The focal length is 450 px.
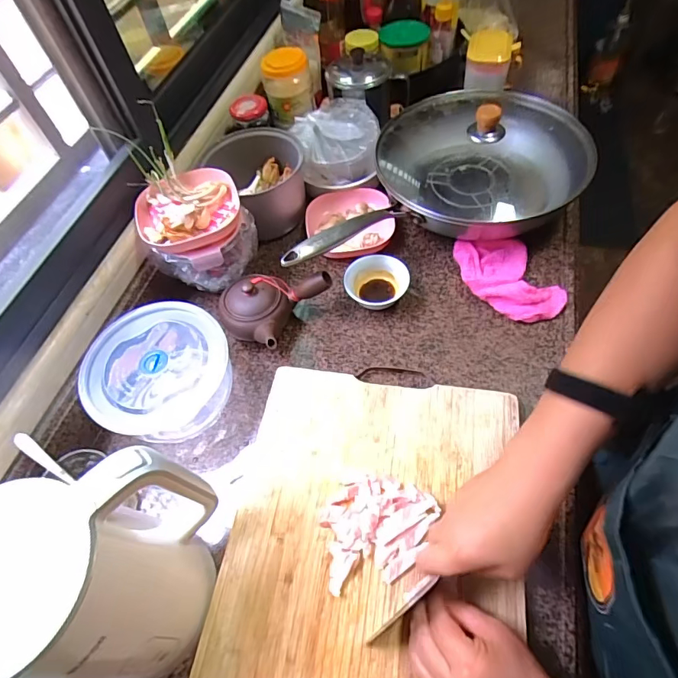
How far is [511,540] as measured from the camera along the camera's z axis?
358 mm

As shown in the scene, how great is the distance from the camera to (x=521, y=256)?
0.695m

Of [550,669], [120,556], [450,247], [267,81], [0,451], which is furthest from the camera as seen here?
[267,81]

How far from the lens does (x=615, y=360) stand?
1.125ft

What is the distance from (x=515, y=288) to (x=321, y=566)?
431mm

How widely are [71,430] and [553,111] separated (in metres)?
0.867

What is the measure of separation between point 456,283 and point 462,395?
200 millimetres

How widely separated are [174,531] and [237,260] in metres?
0.379

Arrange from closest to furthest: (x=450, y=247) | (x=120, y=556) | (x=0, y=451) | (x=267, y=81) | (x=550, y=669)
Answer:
(x=120, y=556)
(x=550, y=669)
(x=0, y=451)
(x=450, y=247)
(x=267, y=81)

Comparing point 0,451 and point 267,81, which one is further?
point 267,81

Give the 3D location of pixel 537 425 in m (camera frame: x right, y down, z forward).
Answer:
(0.163, 0.071, 0.366)

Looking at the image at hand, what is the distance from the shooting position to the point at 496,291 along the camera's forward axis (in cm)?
62.9

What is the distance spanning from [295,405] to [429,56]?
0.783m

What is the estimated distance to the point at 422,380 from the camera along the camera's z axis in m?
0.599

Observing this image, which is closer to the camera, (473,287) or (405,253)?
(473,287)

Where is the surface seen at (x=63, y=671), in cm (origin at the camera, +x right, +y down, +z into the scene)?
(-19.3, 23.4, 31.4)

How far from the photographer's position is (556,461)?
0.355 meters

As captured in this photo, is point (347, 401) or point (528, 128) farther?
point (528, 128)

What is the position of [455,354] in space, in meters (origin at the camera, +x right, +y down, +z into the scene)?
(0.161, 0.022, 0.619)

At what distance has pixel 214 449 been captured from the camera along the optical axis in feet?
1.901

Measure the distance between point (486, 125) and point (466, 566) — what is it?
596 mm

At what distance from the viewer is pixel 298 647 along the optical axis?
1.427 ft

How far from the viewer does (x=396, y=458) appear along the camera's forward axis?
52.7 centimetres
